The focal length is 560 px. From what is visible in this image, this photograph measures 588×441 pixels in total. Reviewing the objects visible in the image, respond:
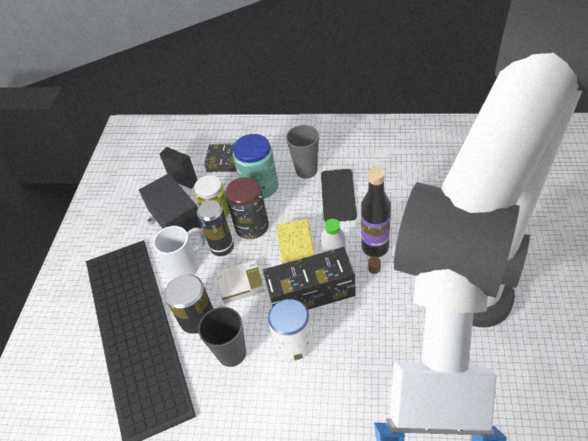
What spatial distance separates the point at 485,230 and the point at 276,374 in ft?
2.08

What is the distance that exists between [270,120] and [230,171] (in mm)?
206

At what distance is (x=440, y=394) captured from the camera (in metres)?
0.56

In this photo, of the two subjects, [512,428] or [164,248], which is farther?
[164,248]

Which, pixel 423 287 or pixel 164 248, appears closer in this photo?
pixel 423 287

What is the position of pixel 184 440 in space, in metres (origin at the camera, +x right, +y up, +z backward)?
(-0.192, -0.386, -0.996)

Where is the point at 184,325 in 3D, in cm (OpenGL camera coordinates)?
(-21.2, -20.2, -109.9)

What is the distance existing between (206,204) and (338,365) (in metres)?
0.42

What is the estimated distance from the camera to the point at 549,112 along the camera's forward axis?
20.52 inches

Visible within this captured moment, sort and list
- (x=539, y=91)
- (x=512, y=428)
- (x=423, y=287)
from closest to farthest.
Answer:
1. (x=539, y=91)
2. (x=423, y=287)
3. (x=512, y=428)

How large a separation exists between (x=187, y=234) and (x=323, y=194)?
330mm

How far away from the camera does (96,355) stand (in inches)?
44.10

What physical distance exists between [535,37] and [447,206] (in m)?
0.18

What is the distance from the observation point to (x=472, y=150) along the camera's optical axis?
1.783 feet

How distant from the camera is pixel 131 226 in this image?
52.05 inches

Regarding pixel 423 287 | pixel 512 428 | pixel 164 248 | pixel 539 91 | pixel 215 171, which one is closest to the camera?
pixel 539 91

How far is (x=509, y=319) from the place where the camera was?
107.1cm

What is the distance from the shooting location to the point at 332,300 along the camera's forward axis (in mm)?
1130

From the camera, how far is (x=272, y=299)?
106.9 centimetres

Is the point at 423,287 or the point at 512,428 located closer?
the point at 423,287

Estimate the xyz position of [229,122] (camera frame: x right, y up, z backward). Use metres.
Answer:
(-0.172, 0.262, -1.517)

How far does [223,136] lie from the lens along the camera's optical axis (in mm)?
1487

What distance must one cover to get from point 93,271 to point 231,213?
322mm
